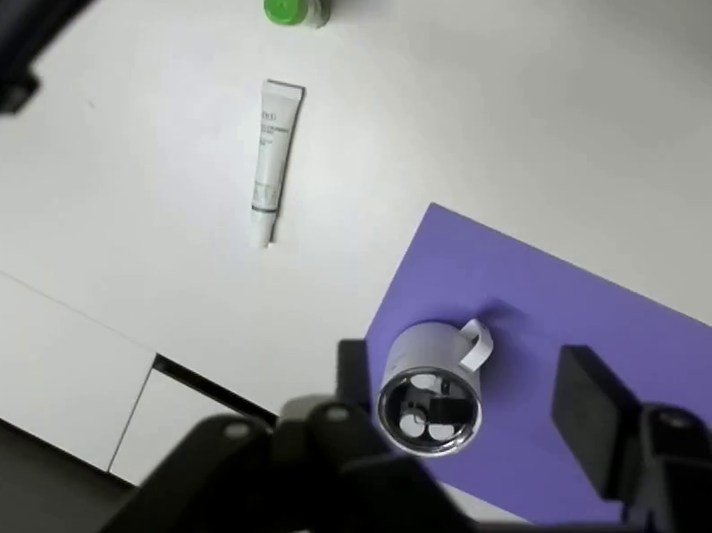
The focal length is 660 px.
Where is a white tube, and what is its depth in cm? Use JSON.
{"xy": [275, 153], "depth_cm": 55.9}
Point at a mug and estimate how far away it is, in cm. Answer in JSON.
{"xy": [420, 345], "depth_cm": 55.4}
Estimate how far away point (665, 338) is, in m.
0.578
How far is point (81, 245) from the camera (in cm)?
63.6
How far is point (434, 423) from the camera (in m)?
0.539
